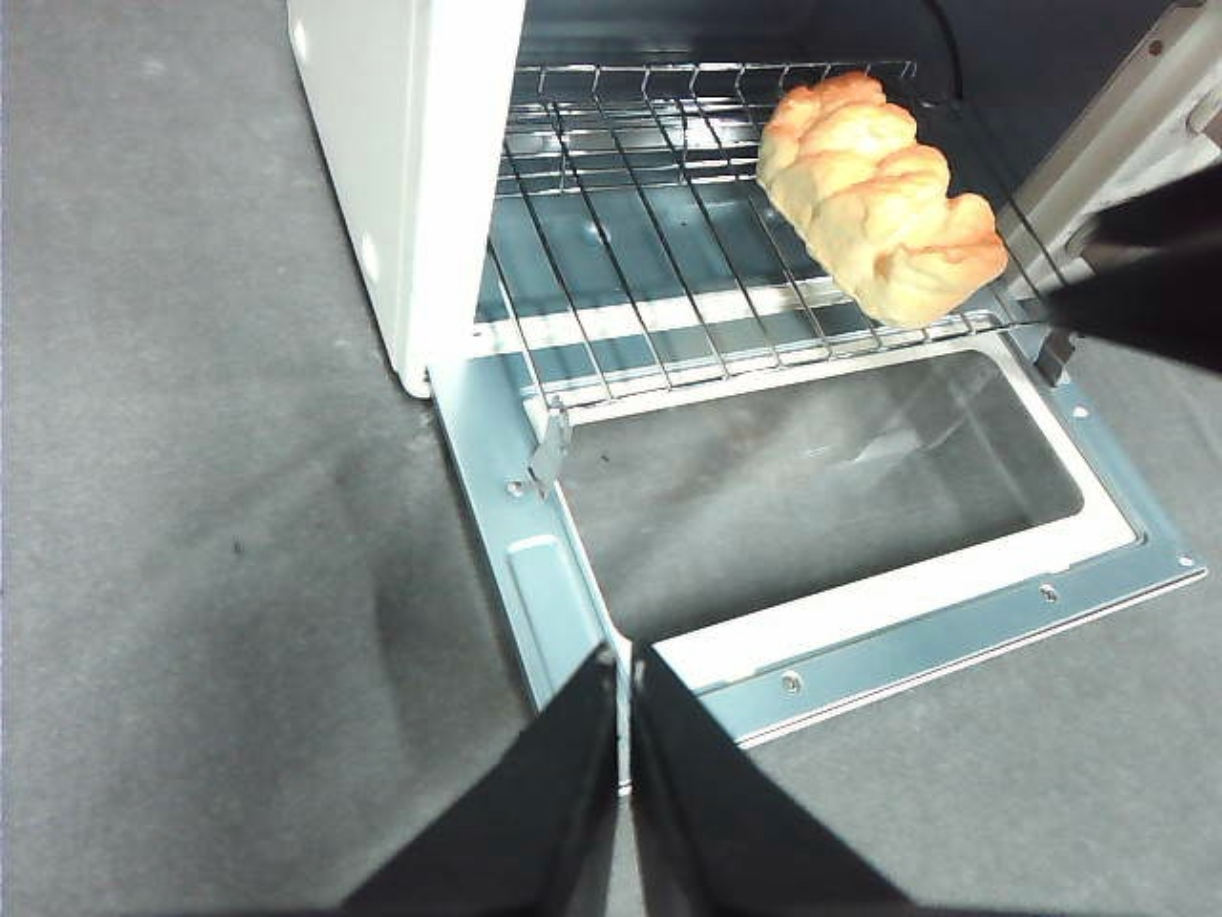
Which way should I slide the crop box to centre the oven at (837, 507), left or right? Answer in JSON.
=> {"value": "right"}
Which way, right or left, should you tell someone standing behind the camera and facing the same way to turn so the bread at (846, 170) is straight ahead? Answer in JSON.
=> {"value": "right"}
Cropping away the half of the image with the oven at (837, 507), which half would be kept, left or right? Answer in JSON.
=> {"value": "left"}
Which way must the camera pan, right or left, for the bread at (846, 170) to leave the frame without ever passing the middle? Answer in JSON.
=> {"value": "left"}
